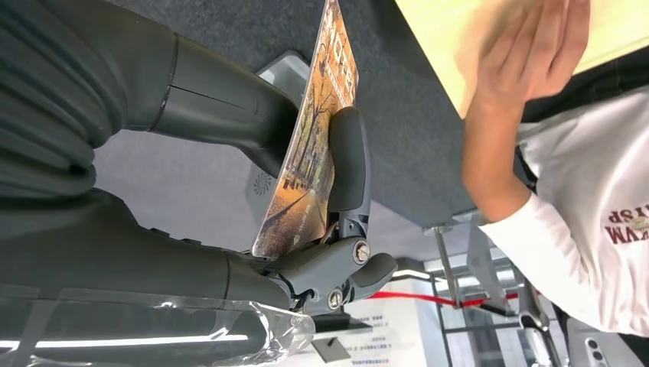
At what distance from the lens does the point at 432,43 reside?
410 mm

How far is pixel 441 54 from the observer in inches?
16.73

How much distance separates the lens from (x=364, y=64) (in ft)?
4.868
